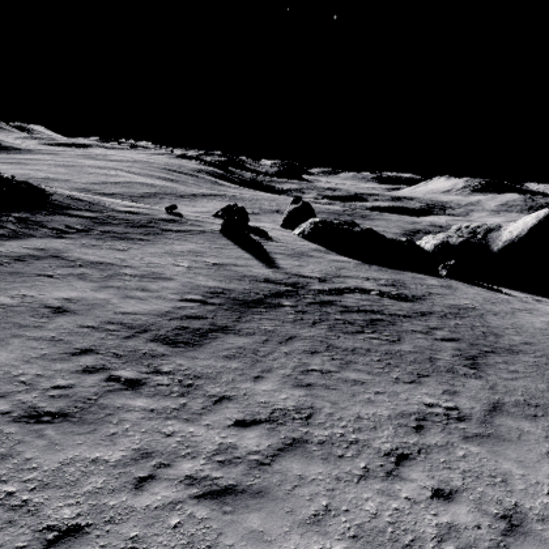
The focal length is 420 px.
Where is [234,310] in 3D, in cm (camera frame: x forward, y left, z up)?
(1522, 136, -130)

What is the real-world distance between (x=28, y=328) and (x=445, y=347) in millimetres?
12836

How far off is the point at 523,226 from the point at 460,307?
16.8 metres

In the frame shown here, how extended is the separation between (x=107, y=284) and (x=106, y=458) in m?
9.70

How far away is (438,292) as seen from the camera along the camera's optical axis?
20.6 meters

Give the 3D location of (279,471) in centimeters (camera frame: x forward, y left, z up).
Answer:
(767, -12, -359)

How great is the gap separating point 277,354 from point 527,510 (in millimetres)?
7020

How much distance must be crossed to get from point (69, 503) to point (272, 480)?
10.3 ft

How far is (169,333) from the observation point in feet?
42.4

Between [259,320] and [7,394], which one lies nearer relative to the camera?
[7,394]

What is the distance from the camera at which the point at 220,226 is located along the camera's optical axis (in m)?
29.4

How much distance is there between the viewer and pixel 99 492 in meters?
6.94

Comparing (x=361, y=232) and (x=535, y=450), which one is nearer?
(x=535, y=450)

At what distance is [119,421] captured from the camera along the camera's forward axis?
8.72 meters

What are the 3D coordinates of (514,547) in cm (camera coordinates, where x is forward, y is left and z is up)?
(638, -384, -436)

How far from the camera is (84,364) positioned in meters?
10.8

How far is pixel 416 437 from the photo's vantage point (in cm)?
900

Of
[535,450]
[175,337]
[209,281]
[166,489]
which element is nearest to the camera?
[166,489]

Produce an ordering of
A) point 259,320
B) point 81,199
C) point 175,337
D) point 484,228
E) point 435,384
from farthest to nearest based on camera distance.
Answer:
point 484,228
point 81,199
point 259,320
point 175,337
point 435,384

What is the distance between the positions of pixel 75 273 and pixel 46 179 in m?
75.9

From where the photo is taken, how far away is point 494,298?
20933mm

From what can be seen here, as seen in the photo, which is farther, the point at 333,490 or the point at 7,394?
the point at 7,394

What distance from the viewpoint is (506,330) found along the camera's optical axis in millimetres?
16278
